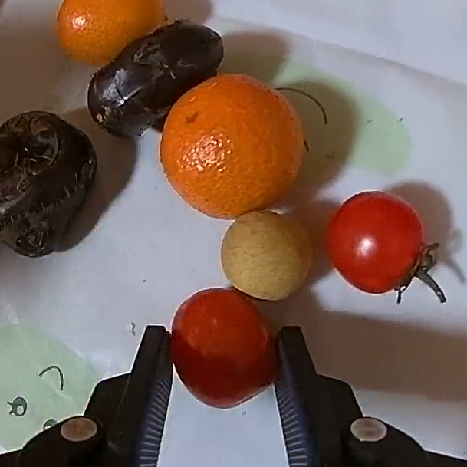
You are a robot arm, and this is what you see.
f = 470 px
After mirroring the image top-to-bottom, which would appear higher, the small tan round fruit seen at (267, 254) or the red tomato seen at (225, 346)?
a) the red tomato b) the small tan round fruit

a)

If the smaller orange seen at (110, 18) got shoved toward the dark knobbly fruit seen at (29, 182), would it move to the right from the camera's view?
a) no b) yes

a)

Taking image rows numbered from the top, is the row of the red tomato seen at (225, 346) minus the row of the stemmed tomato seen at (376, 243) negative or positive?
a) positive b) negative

a)

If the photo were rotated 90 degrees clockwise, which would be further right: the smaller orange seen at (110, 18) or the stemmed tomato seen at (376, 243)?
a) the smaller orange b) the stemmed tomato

a)

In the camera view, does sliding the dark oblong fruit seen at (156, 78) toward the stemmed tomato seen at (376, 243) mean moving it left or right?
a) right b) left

a)

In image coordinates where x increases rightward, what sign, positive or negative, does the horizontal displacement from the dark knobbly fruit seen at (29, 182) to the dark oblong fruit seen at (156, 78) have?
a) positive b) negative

a)

